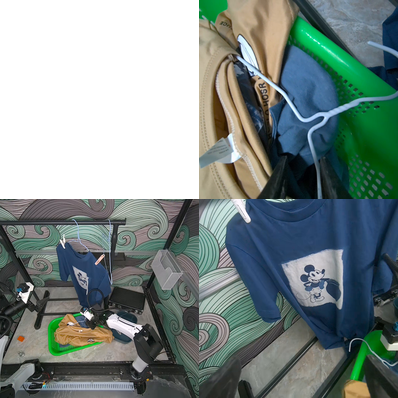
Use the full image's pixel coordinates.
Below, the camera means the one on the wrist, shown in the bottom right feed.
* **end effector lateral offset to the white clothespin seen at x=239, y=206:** Left 14 cm
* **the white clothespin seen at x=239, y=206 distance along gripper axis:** 26 cm
